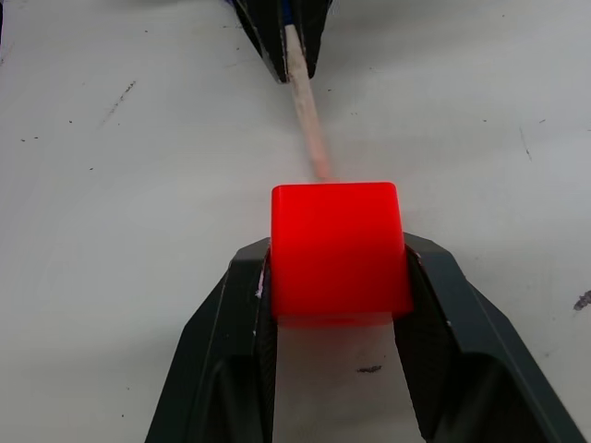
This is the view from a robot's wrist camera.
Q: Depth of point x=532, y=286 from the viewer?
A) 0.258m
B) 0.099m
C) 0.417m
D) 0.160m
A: B
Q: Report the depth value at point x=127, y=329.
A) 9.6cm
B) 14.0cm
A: A
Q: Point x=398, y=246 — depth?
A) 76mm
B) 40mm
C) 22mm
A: A
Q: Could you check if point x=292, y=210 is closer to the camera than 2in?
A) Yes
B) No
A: B
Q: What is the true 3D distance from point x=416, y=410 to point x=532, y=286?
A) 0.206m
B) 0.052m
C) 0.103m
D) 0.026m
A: B
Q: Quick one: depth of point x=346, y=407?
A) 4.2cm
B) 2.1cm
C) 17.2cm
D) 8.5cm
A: D
